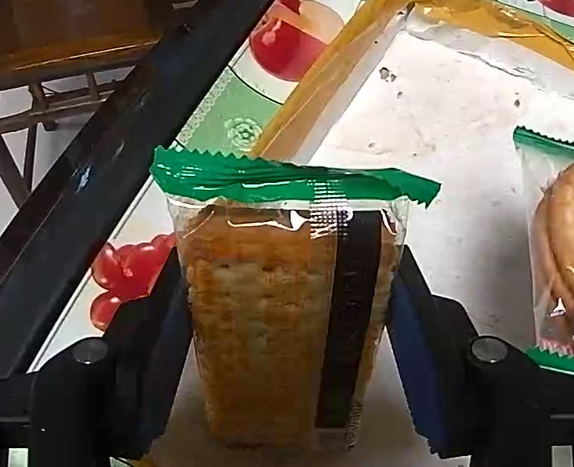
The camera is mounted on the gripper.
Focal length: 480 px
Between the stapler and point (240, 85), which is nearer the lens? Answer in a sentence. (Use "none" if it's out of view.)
none
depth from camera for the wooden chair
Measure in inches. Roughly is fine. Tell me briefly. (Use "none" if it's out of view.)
Approximately 30 inches.
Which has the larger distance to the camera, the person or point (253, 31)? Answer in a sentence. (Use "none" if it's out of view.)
none
